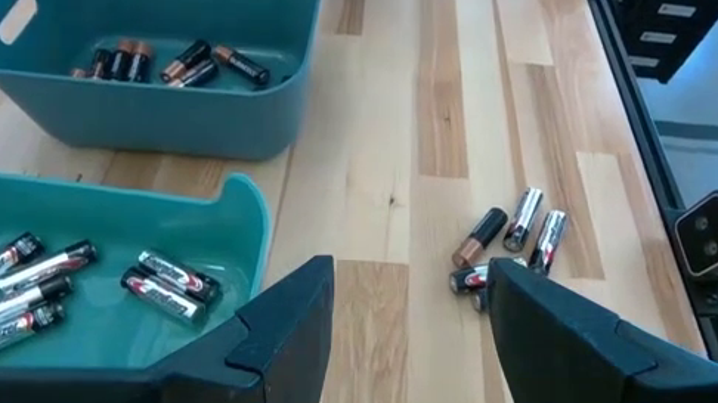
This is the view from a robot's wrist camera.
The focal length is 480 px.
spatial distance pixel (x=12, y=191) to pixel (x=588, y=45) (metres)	0.480
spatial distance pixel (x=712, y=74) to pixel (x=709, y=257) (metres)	1.945
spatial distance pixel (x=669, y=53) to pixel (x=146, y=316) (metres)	0.705
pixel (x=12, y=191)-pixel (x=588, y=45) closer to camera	pixel (x=12, y=191)
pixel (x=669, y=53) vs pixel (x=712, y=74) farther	pixel (x=712, y=74)
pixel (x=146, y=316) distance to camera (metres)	0.279
